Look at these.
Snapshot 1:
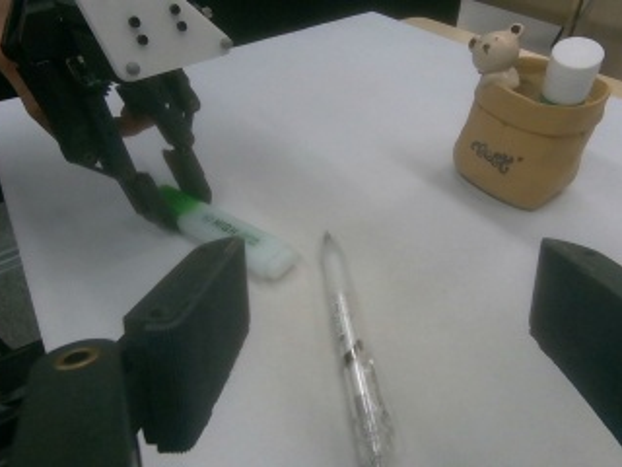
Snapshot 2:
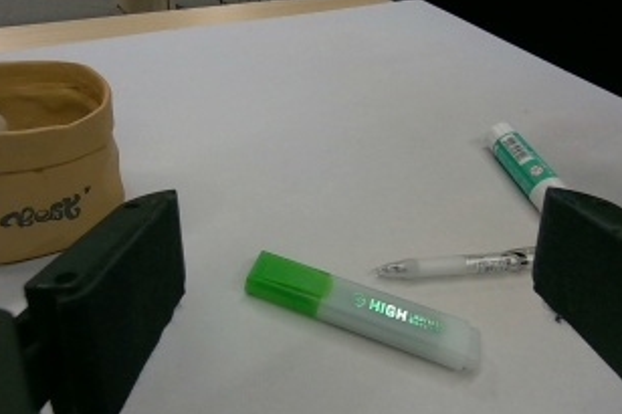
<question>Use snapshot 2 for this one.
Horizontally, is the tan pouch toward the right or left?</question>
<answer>left</answer>
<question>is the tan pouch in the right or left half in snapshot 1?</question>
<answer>right</answer>
